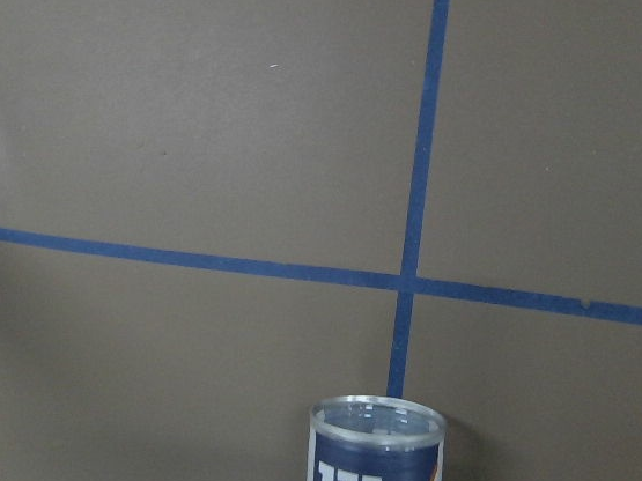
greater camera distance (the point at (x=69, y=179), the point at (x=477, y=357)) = The point at (x=69, y=179)
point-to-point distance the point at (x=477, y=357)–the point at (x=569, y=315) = 6 cm
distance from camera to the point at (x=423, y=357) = 33 cm
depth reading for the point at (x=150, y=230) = 39 cm
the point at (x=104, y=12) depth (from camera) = 42 cm
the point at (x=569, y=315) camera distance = 31 cm
